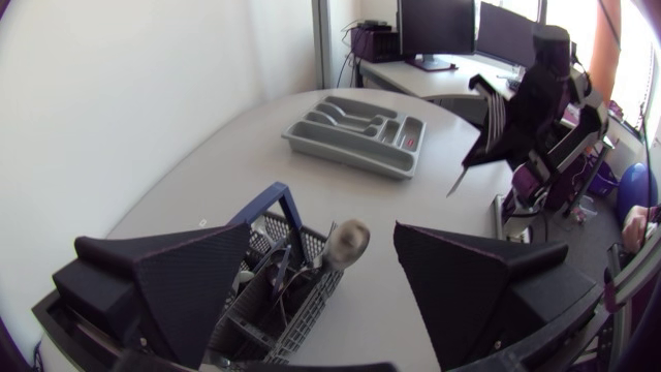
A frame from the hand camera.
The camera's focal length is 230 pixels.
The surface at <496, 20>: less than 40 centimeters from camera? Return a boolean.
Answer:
False
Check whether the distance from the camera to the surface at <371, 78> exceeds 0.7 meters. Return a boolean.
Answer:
True
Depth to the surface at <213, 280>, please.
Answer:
Close to 6.8 centimeters.
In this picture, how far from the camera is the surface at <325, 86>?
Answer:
It's about 100.8 centimeters away.
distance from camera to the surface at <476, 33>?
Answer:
Maybe 116.1 centimeters.
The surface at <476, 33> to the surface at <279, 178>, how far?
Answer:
About 163.7 centimeters.
